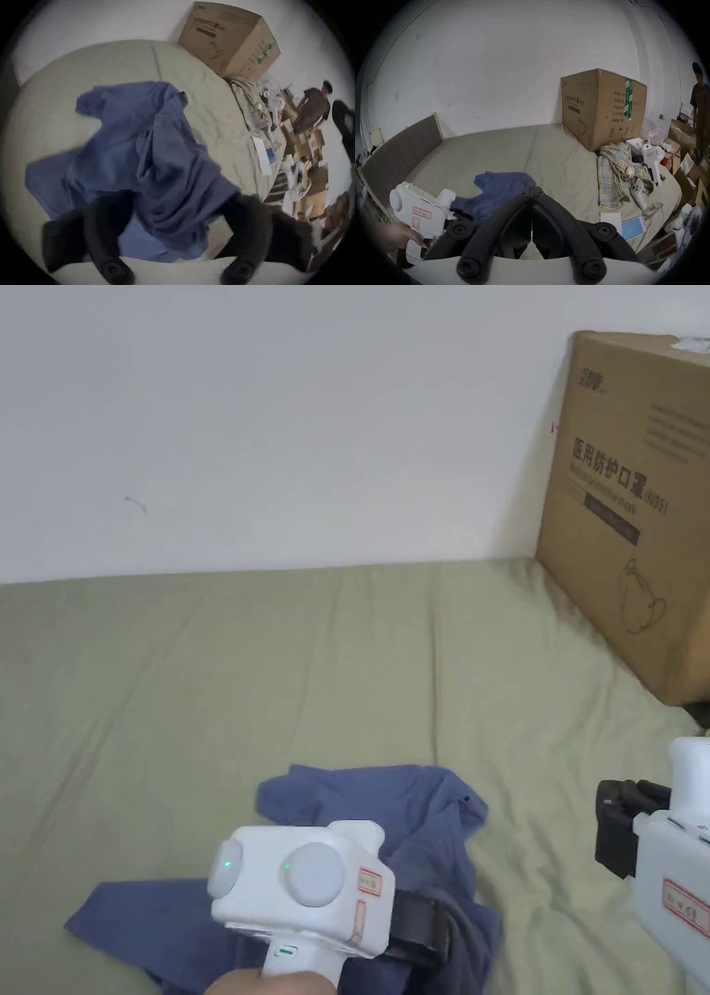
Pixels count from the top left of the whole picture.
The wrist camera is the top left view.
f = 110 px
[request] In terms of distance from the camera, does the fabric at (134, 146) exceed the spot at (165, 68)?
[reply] no
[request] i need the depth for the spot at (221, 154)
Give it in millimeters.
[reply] I'd say 243 mm.
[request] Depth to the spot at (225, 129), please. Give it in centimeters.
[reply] About 28.9 cm.
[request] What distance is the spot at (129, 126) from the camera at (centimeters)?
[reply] Depth: 16.8 cm.
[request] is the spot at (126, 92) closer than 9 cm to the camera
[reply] no
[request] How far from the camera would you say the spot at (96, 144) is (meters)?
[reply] 0.137 m, roughly.
